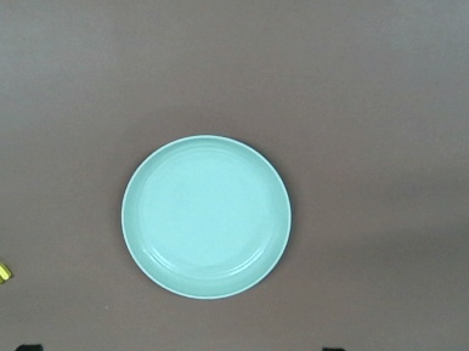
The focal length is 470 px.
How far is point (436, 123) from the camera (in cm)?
54.5
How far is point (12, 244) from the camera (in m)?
0.587
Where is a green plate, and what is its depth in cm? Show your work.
Pixel: (207, 218)
Opposite edges: (169, 143), (243, 291)
Size in pixels = sqrt((243 - 169)^2 + (291 - 143)^2) = 165 px
Real size: about 19.7 cm
Depth = focal length * real size / size in pixels = 470 * 19.7 / 165 = 56.1 cm
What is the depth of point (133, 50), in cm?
53.6
